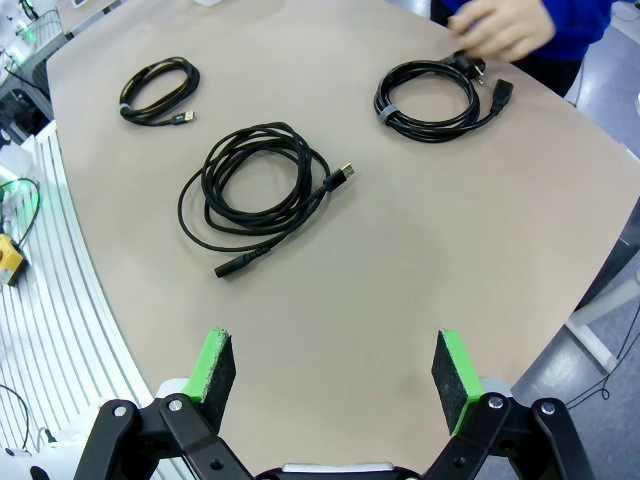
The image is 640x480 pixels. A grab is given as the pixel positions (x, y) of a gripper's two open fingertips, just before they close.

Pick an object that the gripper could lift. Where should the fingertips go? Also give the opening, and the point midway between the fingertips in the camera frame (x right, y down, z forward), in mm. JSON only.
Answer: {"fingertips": [[199, 222], [237, 200]], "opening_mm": 46, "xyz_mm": [-107, -38, 372]}

